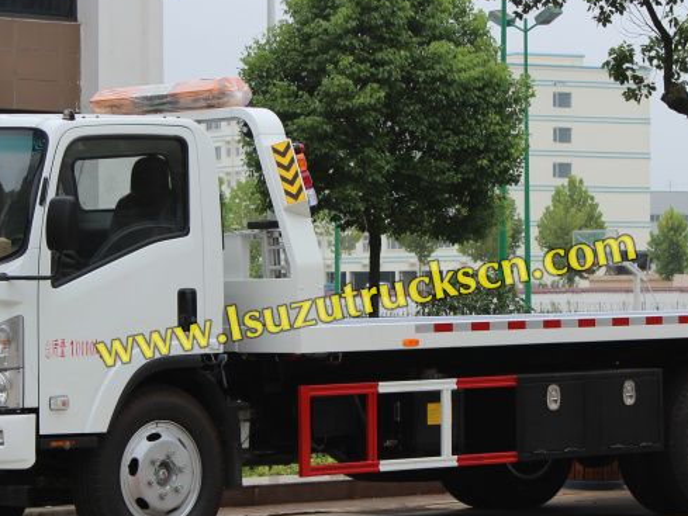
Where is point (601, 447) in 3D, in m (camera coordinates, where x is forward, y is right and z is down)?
(12.37, 1.81, 1.33)

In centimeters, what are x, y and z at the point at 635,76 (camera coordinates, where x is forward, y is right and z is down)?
(2867, 474, -295)

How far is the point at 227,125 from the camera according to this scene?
11.9 m

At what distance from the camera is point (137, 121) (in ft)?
34.9

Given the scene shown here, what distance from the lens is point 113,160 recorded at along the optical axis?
10.5m

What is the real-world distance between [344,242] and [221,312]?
61892 mm

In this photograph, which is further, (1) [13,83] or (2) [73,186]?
(1) [13,83]

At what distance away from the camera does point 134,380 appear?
10.4 m

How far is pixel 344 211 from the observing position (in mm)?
35124

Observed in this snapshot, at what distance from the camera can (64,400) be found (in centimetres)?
1005

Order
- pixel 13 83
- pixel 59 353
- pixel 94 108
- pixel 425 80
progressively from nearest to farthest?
pixel 59 353, pixel 94 108, pixel 13 83, pixel 425 80

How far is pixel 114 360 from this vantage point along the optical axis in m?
10.3

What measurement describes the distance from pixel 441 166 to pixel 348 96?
8.29ft

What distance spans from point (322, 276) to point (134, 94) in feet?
6.31

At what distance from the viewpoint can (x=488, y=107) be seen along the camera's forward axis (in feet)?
118

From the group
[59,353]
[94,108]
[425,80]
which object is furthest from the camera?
[425,80]

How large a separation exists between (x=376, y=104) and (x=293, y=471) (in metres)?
18.9

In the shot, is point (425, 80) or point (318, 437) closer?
point (318, 437)

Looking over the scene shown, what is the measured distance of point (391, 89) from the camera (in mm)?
34587

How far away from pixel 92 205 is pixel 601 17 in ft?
58.1

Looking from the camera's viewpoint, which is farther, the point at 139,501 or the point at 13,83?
the point at 13,83

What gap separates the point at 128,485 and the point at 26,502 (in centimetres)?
63

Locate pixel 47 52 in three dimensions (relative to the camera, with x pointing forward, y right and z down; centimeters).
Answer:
(1924, -324, -224)
